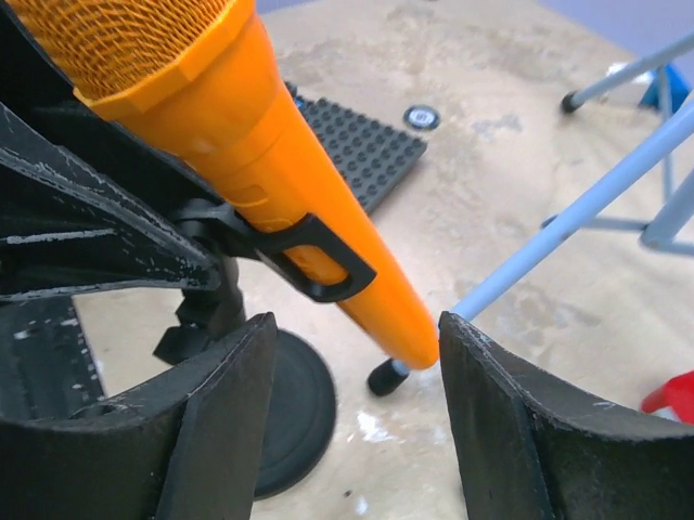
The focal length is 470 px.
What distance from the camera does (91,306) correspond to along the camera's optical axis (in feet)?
1.182

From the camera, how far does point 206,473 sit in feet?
0.266

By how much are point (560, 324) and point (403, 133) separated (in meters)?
0.227

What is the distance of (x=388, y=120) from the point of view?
1.663ft

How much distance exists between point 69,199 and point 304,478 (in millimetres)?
216

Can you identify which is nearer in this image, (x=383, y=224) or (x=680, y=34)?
(x=383, y=224)

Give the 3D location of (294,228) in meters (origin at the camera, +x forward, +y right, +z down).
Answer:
(0.148, -0.016, -0.010)

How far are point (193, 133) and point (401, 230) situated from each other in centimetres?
31.1

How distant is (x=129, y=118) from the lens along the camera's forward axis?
10.5 centimetres

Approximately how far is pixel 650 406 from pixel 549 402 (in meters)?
0.292

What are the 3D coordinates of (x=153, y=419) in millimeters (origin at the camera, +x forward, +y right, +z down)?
(65, -27, 22)

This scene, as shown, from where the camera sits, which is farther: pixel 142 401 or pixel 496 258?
pixel 496 258

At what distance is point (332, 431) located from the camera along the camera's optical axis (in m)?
0.298

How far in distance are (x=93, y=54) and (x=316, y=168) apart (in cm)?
6.4

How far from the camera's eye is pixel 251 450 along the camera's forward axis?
0.360 feet

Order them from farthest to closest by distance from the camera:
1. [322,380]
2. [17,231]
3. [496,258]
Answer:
1. [496,258]
2. [322,380]
3. [17,231]

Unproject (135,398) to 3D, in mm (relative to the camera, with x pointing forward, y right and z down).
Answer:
(79, -36, 23)

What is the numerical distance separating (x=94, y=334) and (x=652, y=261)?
1.483ft

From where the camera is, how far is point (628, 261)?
394mm

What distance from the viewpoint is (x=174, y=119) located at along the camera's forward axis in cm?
10.7

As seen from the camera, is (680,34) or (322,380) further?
(680,34)

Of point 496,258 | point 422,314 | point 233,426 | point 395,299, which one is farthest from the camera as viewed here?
point 496,258

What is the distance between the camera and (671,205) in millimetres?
319
